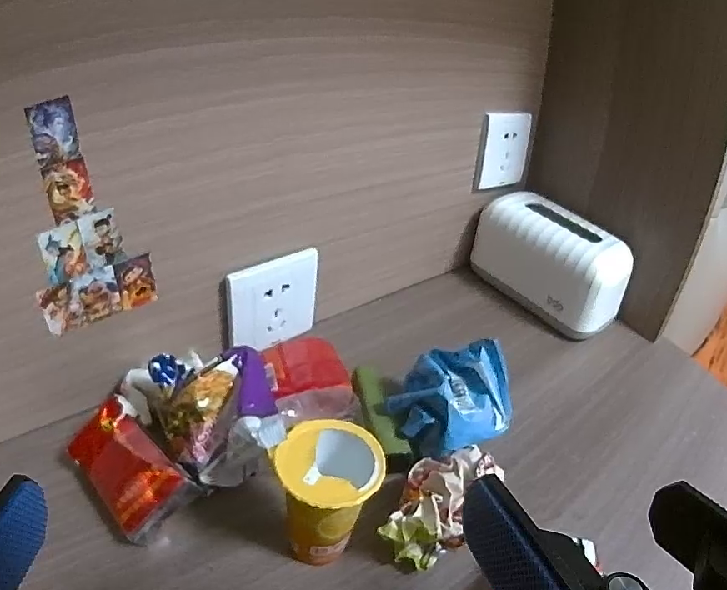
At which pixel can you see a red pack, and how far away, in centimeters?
(127, 478), 27.5 centimeters

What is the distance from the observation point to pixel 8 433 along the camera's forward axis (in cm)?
31.5

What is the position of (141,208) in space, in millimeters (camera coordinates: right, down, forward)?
(-143, -59, 312)

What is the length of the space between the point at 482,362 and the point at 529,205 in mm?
276

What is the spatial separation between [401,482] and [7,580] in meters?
0.301

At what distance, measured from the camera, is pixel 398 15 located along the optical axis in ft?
1.214

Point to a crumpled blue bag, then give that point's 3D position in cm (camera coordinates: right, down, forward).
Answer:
(457, 399), at (6.5, 6.8, 33.9)

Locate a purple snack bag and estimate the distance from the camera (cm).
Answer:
[223, 412], 28.6 cm

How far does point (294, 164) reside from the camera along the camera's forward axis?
37.8 centimetres

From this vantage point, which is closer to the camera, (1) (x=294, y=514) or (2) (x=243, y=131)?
(1) (x=294, y=514)

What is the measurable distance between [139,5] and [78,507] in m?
0.326

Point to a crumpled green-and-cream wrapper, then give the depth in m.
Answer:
(436,507), 0.270 m

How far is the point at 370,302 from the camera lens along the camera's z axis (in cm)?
52.2

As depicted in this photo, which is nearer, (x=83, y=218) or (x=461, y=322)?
(x=83, y=218)

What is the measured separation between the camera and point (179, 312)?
0.374 meters

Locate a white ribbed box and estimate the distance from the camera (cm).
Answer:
(553,274), 50.0 cm

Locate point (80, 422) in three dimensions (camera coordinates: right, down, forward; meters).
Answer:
(-0.216, 0.098, 0.345)

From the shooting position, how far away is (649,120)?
46.0 centimetres

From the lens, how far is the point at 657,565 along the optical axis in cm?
30.1

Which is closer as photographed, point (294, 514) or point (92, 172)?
point (294, 514)

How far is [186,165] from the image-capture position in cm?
31.9

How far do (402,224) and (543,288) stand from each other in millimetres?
163

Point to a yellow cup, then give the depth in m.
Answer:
(325, 495), 0.232 m
